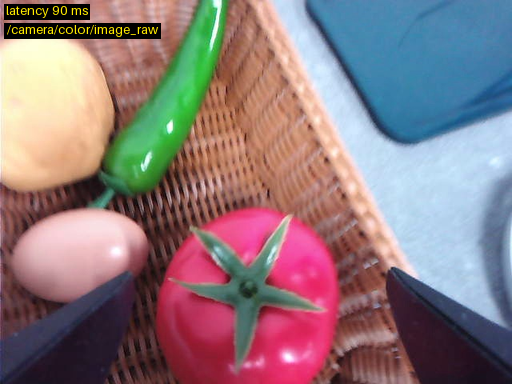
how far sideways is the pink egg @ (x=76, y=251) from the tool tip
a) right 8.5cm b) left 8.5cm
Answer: b) left 8.5cm
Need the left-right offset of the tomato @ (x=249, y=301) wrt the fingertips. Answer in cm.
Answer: Left 0.6cm
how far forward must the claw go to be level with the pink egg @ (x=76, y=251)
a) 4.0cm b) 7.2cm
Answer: a) 4.0cm
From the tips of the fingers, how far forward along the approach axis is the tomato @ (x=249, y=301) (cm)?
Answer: 0.7cm
